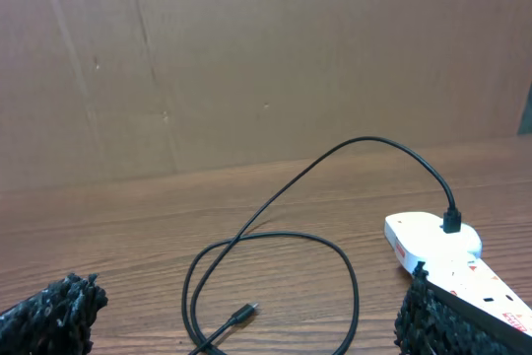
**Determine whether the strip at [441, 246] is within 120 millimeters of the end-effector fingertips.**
no

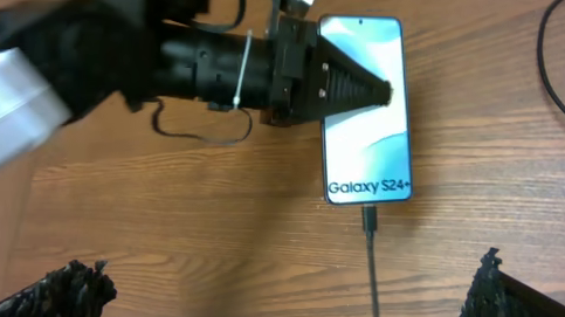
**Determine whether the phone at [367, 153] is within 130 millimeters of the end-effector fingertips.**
no

